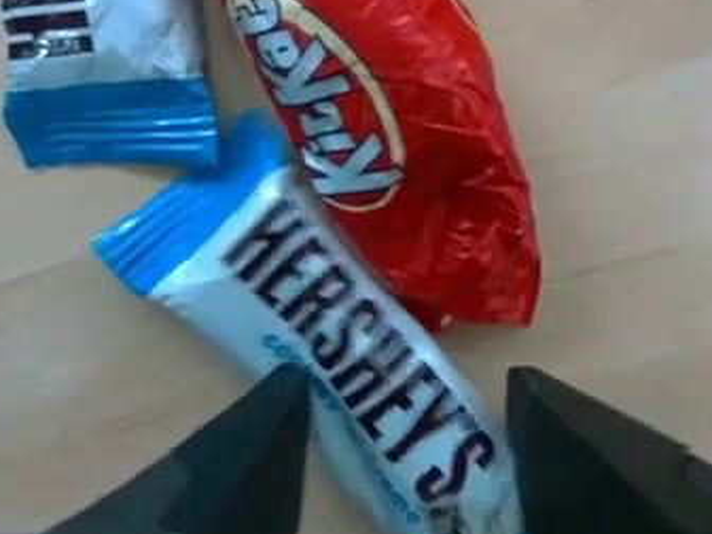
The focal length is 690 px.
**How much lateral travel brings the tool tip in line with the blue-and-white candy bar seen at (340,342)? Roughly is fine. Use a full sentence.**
The lateral move that lines the hand up with the blue-and-white candy bar seen at (340,342) is 1cm to the left.

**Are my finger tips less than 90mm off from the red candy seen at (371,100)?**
Yep

